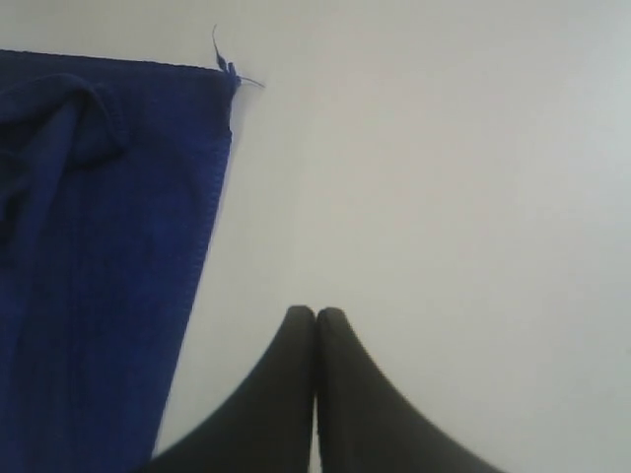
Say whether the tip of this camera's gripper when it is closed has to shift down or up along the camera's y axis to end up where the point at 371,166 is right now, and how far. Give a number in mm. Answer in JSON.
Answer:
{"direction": "up", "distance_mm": 61}

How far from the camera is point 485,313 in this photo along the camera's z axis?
0.802 feet

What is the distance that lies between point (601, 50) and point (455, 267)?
0.150 meters

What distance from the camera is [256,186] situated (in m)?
0.290

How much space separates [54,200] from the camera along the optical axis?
302 millimetres

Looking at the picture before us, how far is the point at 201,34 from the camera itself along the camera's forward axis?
33.1 cm

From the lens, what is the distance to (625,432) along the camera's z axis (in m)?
0.218

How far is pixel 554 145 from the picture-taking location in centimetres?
26.4

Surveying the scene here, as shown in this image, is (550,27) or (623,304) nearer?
(623,304)

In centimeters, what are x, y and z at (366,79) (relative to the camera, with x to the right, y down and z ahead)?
(3.2, -8.4, 29.8)

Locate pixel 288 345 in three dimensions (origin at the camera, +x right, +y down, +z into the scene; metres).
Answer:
(-0.005, 0.025, 0.095)

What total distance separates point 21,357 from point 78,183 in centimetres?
10.5

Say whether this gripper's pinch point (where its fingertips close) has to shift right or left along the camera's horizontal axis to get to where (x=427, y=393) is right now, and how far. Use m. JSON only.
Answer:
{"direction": "right", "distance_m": 0.055}

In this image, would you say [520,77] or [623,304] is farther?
[520,77]

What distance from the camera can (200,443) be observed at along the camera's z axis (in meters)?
0.064

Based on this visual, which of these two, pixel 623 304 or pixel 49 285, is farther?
pixel 49 285

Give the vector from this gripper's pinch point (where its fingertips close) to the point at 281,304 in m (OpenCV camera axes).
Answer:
(-0.018, 0.016, 0.145)

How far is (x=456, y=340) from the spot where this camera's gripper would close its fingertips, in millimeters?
145

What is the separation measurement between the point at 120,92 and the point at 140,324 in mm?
155

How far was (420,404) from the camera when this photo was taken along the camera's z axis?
23.7 centimetres

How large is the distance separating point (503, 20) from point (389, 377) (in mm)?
217

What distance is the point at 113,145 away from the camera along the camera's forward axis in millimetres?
307

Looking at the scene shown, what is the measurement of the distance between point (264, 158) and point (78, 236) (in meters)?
0.121

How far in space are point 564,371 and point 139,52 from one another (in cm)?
31.9

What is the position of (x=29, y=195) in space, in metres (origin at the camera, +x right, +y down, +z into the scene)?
(-0.176, -0.013, 0.303)
